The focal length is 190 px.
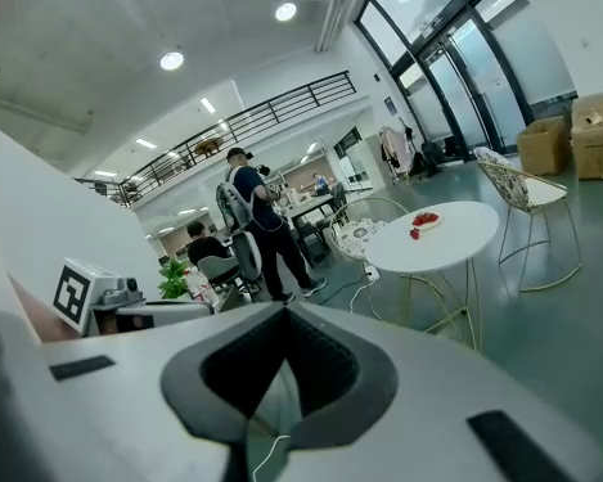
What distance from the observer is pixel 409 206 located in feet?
10.482

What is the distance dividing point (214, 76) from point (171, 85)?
3.811 ft

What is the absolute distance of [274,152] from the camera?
4.920 m

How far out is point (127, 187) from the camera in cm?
449.4

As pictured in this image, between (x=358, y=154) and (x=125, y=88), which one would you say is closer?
(x=125, y=88)

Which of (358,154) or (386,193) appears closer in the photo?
(386,193)

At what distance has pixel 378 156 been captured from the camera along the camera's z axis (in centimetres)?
509.1

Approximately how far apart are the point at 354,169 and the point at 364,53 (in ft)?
10.980

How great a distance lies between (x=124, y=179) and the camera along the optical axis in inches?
178.91

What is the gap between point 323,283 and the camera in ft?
7.069

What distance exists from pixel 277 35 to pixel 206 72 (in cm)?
220.2

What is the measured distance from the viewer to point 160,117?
3.930m

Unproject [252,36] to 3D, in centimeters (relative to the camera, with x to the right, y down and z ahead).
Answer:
(-119.5, -515.0, 323.5)

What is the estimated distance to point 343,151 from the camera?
5.725 meters

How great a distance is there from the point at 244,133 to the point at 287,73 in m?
2.235

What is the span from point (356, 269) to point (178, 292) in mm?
1669

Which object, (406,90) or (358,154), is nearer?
(406,90)

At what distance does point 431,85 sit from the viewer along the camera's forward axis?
9.406ft

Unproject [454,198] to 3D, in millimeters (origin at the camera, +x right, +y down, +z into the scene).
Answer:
(2337, -566, 2509)

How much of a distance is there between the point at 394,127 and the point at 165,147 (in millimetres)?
6527

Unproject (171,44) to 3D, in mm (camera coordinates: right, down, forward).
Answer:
(-2917, -4317, 2461)
